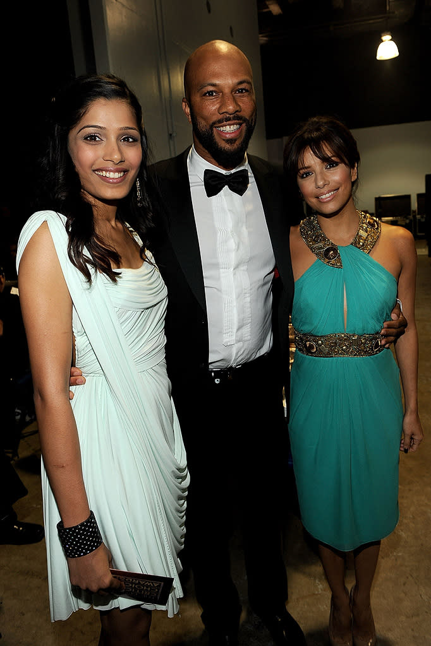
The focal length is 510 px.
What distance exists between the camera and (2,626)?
2.16 metres

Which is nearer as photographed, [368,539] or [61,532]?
[61,532]

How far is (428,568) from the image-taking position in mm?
2295

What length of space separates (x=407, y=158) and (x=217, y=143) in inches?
597

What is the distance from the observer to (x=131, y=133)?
1375 millimetres

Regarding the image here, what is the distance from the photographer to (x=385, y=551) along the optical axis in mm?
2434

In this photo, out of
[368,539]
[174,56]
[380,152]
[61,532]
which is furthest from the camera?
[380,152]

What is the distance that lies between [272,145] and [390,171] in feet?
12.2

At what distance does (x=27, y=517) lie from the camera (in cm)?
297

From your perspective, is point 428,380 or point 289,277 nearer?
point 289,277

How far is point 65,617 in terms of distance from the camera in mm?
1340

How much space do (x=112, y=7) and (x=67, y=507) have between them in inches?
124

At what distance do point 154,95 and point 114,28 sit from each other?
0.79m

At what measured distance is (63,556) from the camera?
132 cm

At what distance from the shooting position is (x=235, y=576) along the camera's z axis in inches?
91.7

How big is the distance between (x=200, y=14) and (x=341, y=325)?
15.7ft

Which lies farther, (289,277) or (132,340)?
(289,277)

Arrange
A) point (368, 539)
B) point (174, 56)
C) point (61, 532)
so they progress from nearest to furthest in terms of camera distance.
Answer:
1. point (61, 532)
2. point (368, 539)
3. point (174, 56)

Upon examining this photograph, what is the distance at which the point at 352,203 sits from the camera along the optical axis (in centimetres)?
182

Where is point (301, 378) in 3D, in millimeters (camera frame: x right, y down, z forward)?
(306, 200, 1823)

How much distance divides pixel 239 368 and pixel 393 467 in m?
0.64

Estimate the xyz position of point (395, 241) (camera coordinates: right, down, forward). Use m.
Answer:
(0.62, -0.28, 1.77)

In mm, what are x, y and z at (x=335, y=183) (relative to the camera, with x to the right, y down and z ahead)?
(407, -475, 1730)
